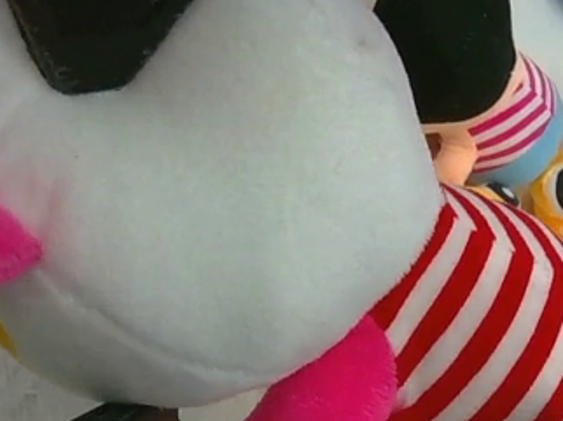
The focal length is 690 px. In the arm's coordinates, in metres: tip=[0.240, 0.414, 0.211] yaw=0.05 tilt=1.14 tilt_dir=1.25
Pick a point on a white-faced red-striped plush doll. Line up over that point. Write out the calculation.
White-faced red-striped plush doll: at (114, 131)
Where the gripper would land: (358, 391)
Offset right in the picture ≈ -0.060 m
Offset up in the picture ≈ 0.038 m
Picture right, in the arm's axes = (cos(yaw), sin(yaw)) = (cos(0.05), sin(0.05)) = (0.999, 0.050)
Picture up, in the arm's axes = (-sin(yaw), cos(yaw)) = (-0.050, 0.999)
Move = offset right × picture right + offset up × picture up = -0.060 × (0.999, 0.050) + 0.038 × (-0.050, 0.999) = (-0.062, 0.035) m
Goal = tip + move = (0.240, 0.414) + (-0.062, 0.035) = (0.178, 0.449) m
Length of the move = √((-0.062)² + 0.035²) = 0.071 m
Lined up to begin with (within 0.02 m)? 0.071 ≥ 0.02, so no
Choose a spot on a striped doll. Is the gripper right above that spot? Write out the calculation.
Striped doll: at (490, 107)
Where the gripper would land: (358, 391)
Offset right in the picture ≈ 0.204 m
Offset up in the picture ≈ 0.173 m
Picture right, in the arm's axes = (cos(yaw), sin(yaw)) = (cos(0.05), sin(0.05)) = (0.999, 0.050)
Picture up, in the arm's axes = (-sin(yaw), cos(yaw)) = (-0.050, 0.999)
Move = offset right × picture right + offset up × picture up = 0.204 × (0.999, 0.050) + 0.173 × (-0.050, 0.999) = (0.195, 0.183) m
Goal = tip + move = (0.240, 0.414) + (0.195, 0.183) = (0.435, 0.597) m
Length of the move = √(0.195² + 0.183²) = 0.267 m
Lined up (within 0.02 m)? 0.267 ≥ 0.02, so no
